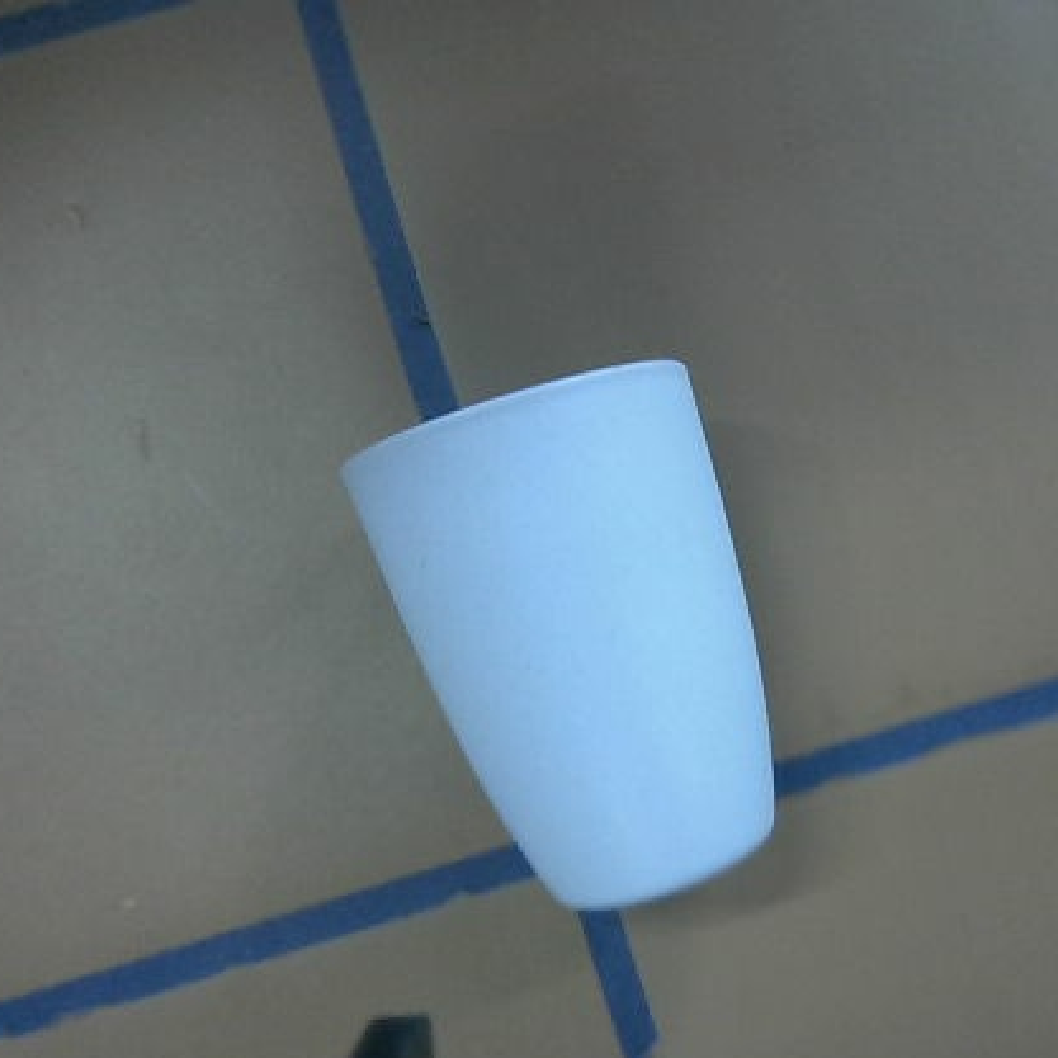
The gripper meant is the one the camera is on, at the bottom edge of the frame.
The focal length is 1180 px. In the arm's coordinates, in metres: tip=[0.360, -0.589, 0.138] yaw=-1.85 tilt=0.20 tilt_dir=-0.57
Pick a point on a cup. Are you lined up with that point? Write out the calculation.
Cup: at (544, 521)
Where the gripper would land: (720, 889)
Offset right in the picture ≈ -0.037 m
Offset up in the picture ≈ 0.083 m
Picture right, in the arm's axes = (cos(yaw), sin(yaw)) = (cos(-1.85), sin(-1.85)) = (-0.276, -0.961)
Picture up, in the arm's axes = (-sin(yaw), cos(yaw)) = (0.961, -0.276)
Move = offset right · picture right + offset up · picture up = -0.037 · (-0.276, -0.961) + 0.083 · (0.961, -0.276) = (0.090, 0.013) m
Goal = tip + move = (0.360, -0.589) + (0.090, 0.013) = (0.450, -0.576) m
Length of the move = √(0.090² + 0.013²) = 0.091 m
Lined up (within 0.02 m)? 0.091 ≥ 0.02, so no
